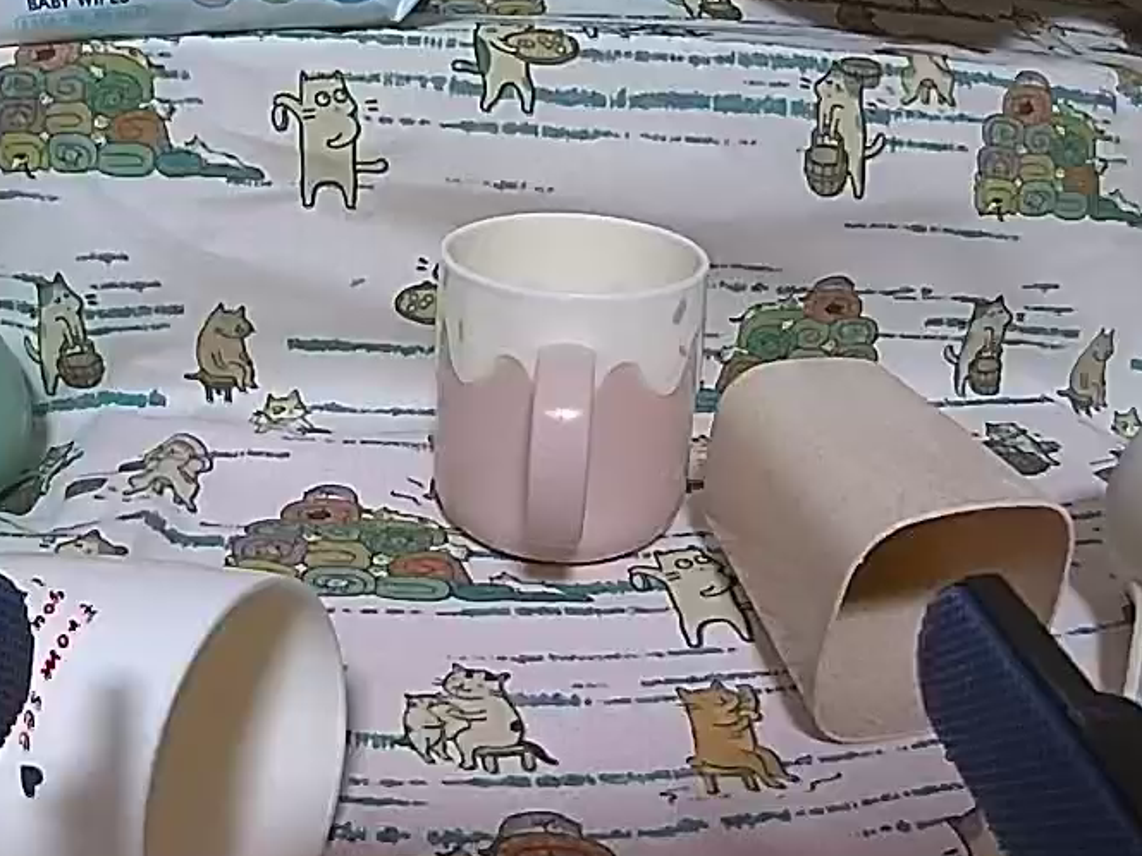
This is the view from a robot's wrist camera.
> Seen in the photo, is the beige cup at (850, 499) positioned left or right of the pink-and-cream mug?
right
> Hey, in this wrist-cam shot, is the beige cup down or up from the pink-and-cream mug?
down
> Given a 20cm finger opening, is the pink-and-cream mug too wide? True or false?
false
